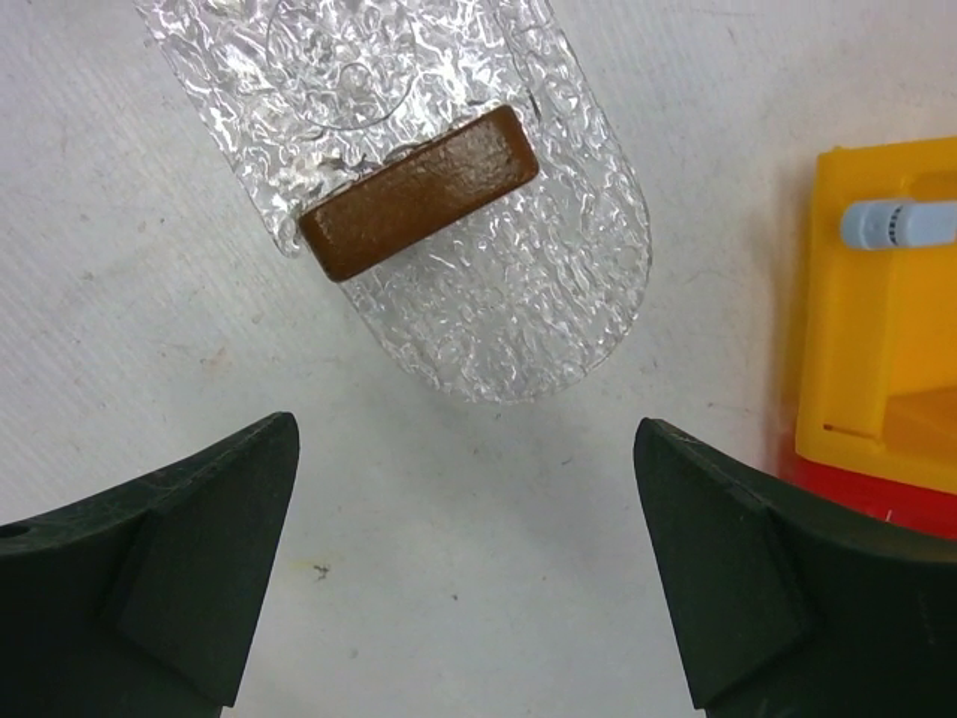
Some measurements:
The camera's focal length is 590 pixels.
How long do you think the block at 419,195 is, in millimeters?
I'd guess 58mm.
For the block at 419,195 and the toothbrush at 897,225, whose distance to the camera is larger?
The toothbrush lies farther out.
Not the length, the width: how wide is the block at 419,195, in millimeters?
Close to 19mm.
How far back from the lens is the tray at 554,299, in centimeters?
Roughly 23.7cm.
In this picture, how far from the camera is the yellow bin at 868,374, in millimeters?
Its depth is about 216mm.
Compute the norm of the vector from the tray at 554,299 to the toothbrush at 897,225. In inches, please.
Looks like 4.5in.
